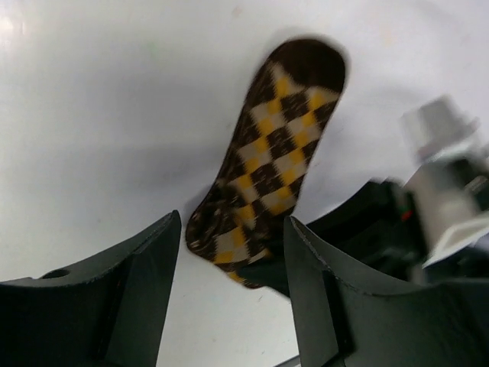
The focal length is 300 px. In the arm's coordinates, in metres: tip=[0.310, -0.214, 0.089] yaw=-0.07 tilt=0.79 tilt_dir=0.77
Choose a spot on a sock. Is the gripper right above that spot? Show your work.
Sock: at (293, 97)
Where the gripper would land: (174, 180)
Error right in the image ≈ 0.096 m
Error up in the image ≈ 0.055 m
Image right, in the arm's axes = (cos(yaw), sin(yaw)) = (cos(-0.07), sin(-0.07)) = (0.998, -0.070)
Image up, in the arm's axes = (-sin(yaw), cos(yaw)) = (0.070, 0.998)
Move = error right × image right + error up × image up = 0.096 × (0.998, -0.070) + 0.055 × (0.070, 0.998) = (0.100, 0.048) m
New position = tip + move = (0.310, -0.214) + (0.100, 0.048) = (0.410, -0.166) m
Length of the move = √(0.100² + 0.048²) = 0.111 m
Lined up (within 0.02 m)? 0.111 ≥ 0.02, so no
